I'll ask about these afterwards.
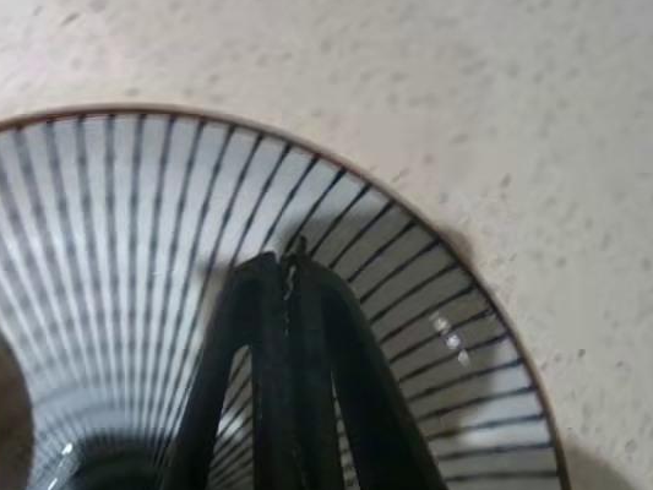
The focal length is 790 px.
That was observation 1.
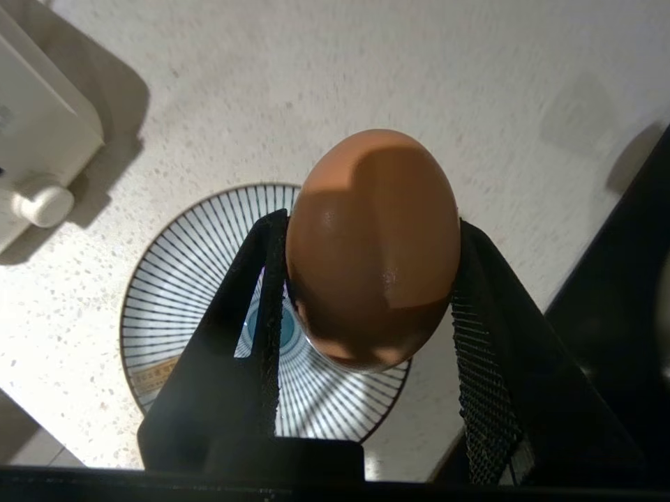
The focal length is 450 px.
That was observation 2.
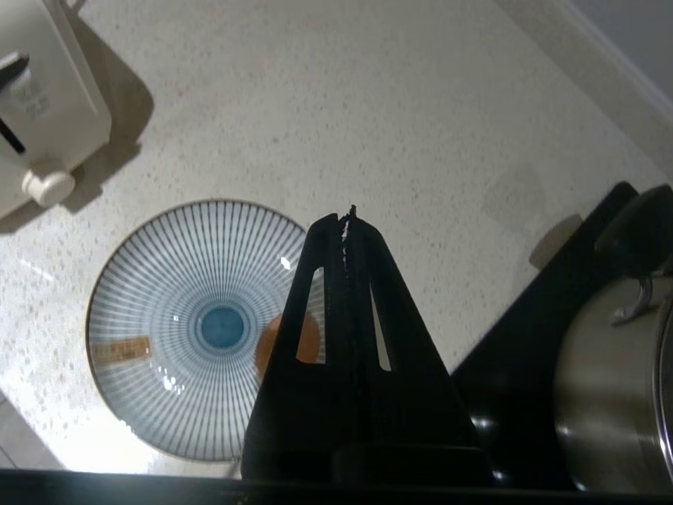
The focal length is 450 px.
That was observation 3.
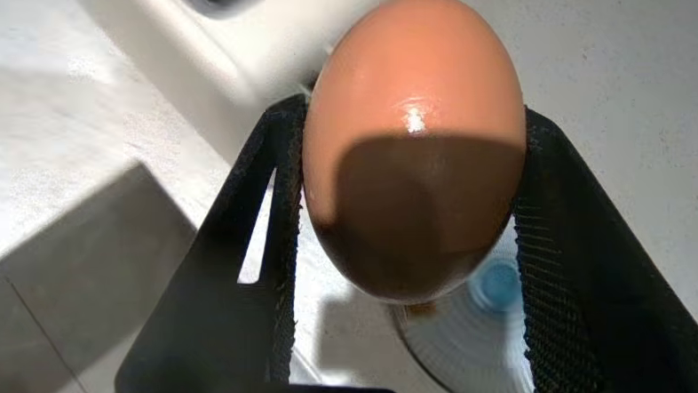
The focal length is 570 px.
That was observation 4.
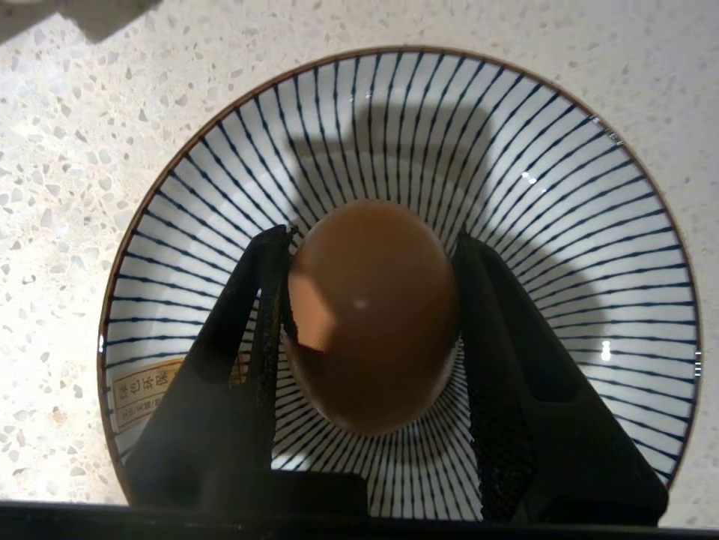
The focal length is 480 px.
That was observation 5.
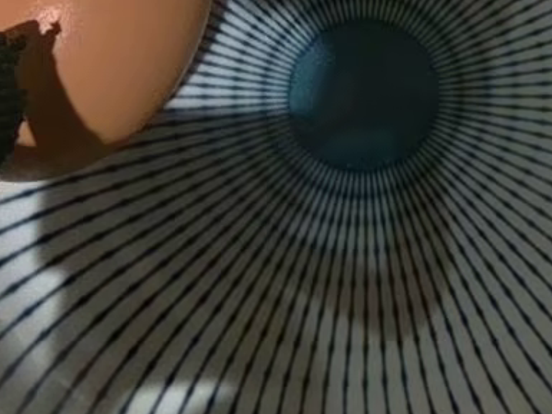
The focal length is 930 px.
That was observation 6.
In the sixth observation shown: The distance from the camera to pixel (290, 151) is 19.1 cm.
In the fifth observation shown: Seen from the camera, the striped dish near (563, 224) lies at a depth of 17.2 cm.
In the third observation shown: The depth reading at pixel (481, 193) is 40.8 cm.
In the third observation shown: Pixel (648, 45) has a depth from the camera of 42.5 cm.
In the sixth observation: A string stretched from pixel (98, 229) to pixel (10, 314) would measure 2.3 cm.
